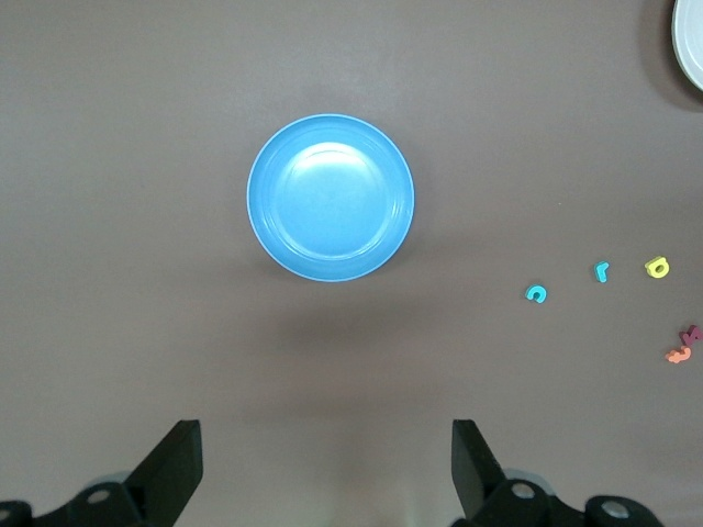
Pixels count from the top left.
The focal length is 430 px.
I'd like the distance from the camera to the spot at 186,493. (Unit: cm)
It's about 13.5 cm away.
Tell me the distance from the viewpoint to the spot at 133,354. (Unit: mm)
The camera is 566 mm from the spot at 133,354.
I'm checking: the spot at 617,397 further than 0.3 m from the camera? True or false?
true
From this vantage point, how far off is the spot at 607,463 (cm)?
Roughly 62.8 cm.
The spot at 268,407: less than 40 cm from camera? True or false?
false
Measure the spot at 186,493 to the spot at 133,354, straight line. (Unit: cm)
The distance is about 49.7 cm.
